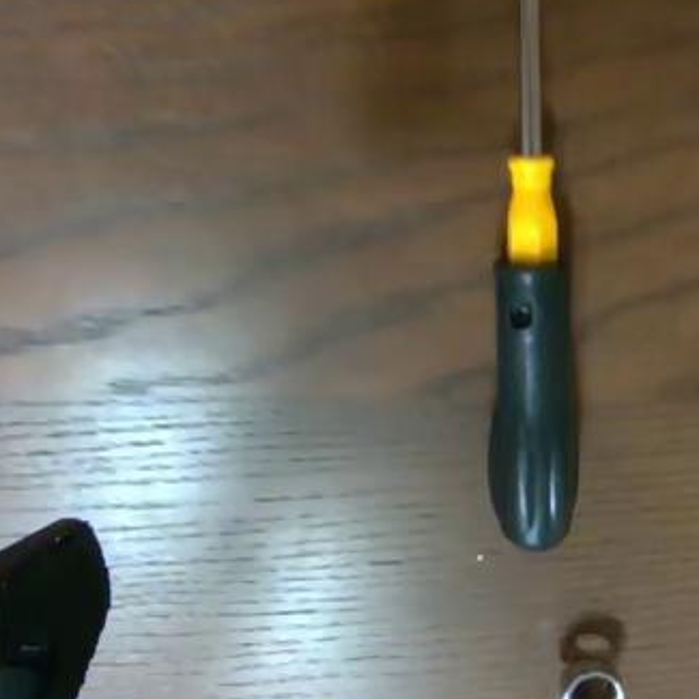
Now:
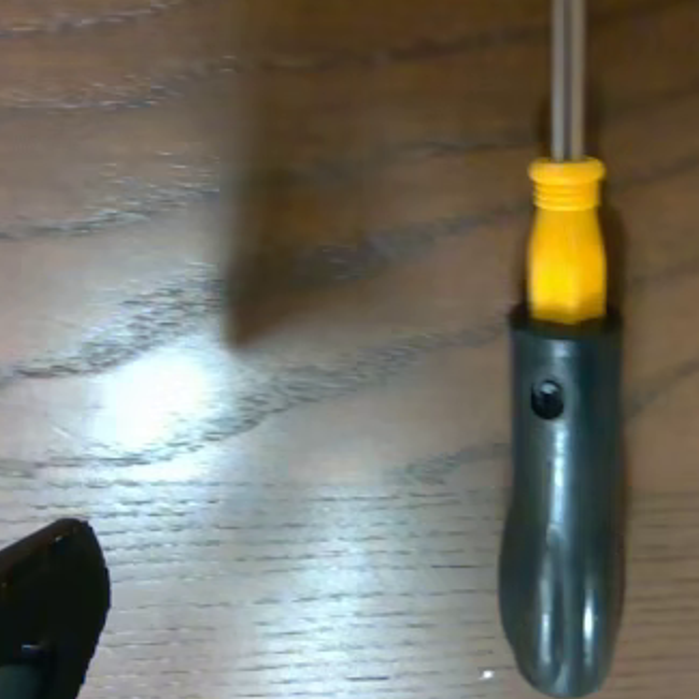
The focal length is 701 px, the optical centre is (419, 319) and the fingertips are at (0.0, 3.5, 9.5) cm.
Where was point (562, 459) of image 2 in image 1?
[531, 356]
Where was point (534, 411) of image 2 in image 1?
[512, 324]
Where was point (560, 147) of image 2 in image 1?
[526, 147]
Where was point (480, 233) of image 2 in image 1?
[473, 208]
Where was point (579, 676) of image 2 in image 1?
[547, 529]
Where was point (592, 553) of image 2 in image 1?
[555, 431]
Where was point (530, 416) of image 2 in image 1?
[509, 328]
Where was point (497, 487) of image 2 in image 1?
[485, 399]
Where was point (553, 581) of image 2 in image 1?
[526, 447]
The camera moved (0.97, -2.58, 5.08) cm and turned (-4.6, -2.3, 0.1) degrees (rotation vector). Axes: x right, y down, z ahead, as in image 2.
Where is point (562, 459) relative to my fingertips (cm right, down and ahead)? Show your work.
In image 1: (531, 356)
Lens distortion: small
Without the rotation = (531, 356) rotated by (4.6, 2.3, -0.1) degrees = (560, 300)
Parallax in y = 300 - 459 = -159 px
Pixels from centre = 300 - 319 = -19 px
Depth = (focal length * move down - pixels from centre * move ahead) / parallax = (701 * (-2.58) - (-19) * 5.08) / (-159) = (-1808.58 - (-96.52)) / (-159) = -1712.06 / (-159) = 10.8 cm
Right of the camera = (x - centre x) * depth / focal length = (562 - 419) * 10.8 / 701 = 2.2 cm
Down from the camera = (y - centre y) * depth / focal length = (459 - 319) * 10.8 / 701 = 2.2 cm
From the fingertips = (right, down, depth) - fingertips = (2.2, 2.2, 10.8) - (0.0, 3.5, 9.5) = (2.2, -1.3, 1.3) cm
Between the fingers? no
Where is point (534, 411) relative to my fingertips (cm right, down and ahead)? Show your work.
In image 1: (512, 324)
Lens distortion: small
Without the rotation = (512, 324) rotated by (4.6, 2.3, -0.1) degrees = (541, 267)
Parallax in y = 267 - 411 = -144 px
Pixels from centre = 267 - 319 = -52 px
Depth = (focal length * move down - pixels from centre * move ahead) / parallax = (701 * (-2.58) - (-52) * 5.08) / (-144) = (-1808.58 - (-264.16)) / (-144) = -1544.42 / (-144) = 10.7 cm
Right of the camera = (x - centre x) * depth / focal length = (534 - 419) * 10.7 / 701 = 1.8 cm
Down from the camera = (y - centre y) * depth / focal length = (411 - 319) * 10.7 / 701 = 1.4 cm
From the fingertips = (right, down, depth) - fingertips = (1.8, 1.4, 10.7) - (0.0, 3.5, 9.5) = (1.8, -2.1, 1.2) cm
Between the fingers? no
